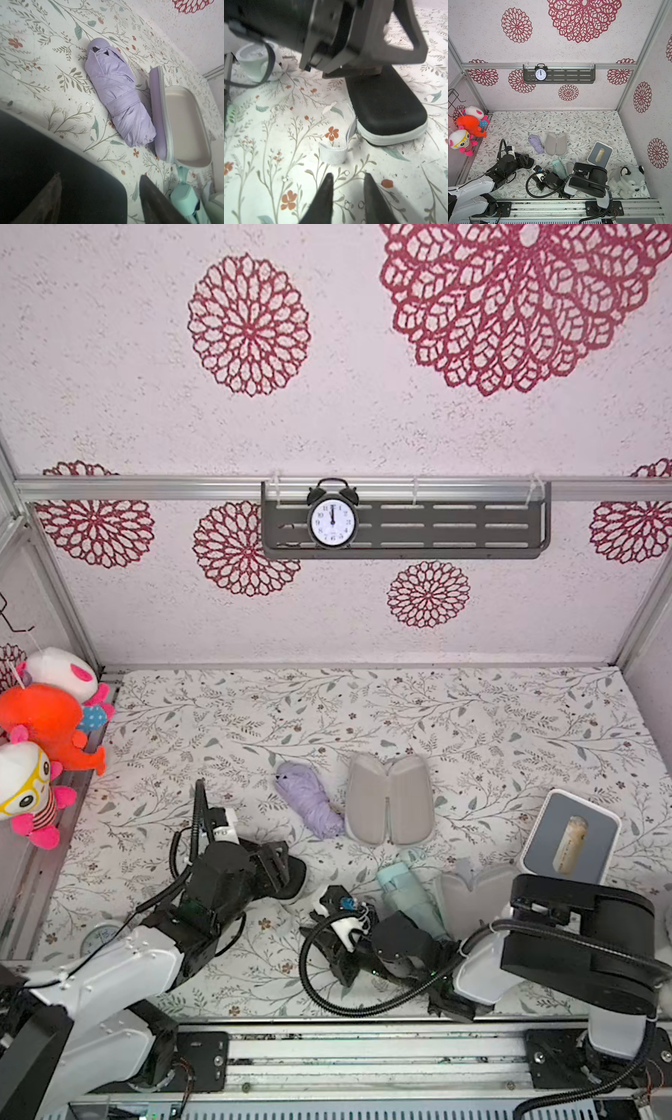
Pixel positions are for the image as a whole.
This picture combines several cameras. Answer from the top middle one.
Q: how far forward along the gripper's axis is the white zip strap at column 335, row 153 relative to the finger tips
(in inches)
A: 1.4 inches in the pointing direction.
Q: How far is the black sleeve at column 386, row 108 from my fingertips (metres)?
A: Around 0.079 metres, I'd say.
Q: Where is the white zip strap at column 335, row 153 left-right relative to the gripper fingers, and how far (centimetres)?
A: Approximately 1.4 centimetres left.
